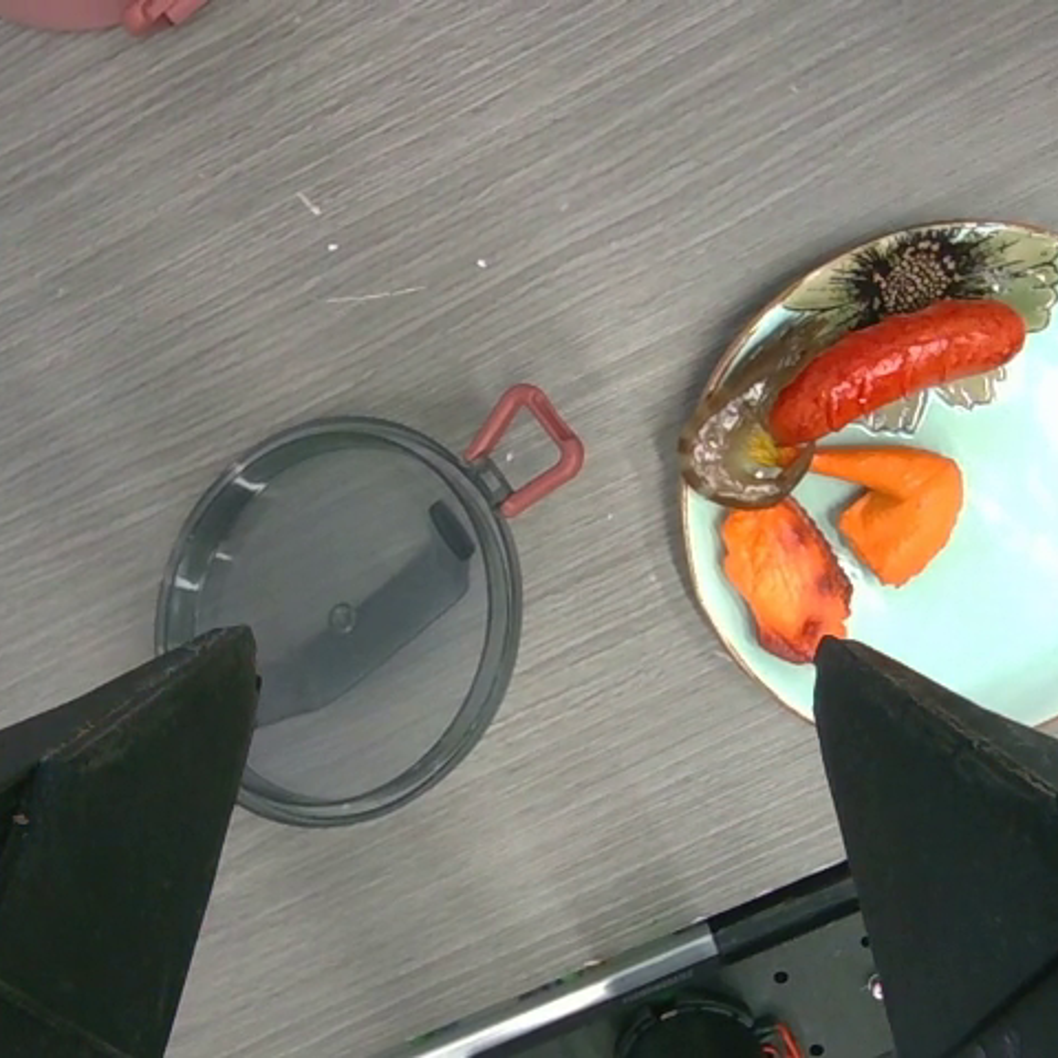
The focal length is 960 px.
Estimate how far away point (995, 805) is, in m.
0.09
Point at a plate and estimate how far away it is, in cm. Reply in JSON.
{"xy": [1045, 600], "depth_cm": 37.2}
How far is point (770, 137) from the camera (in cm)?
34.6
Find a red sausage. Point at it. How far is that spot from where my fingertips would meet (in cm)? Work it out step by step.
Where the fingertips would meet: at (532, 649), depth ≈ 14.9 cm
Red sausage: at (929, 347), depth ≈ 32.6 cm
Forward = object depth − fingertip depth = 32.6 − 14.9 = 17.7 cm
Right of the fingertips ≈ 13.3 cm
Down from the fingertips ≈ -8.2 cm
Distance = √(forward² + right² + down²) = √(17.7² + 13.3² + (-8.2)²) = 23.6 cm
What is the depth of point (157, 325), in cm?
36.2
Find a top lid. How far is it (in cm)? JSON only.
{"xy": [344, 552], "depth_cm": 37.8}
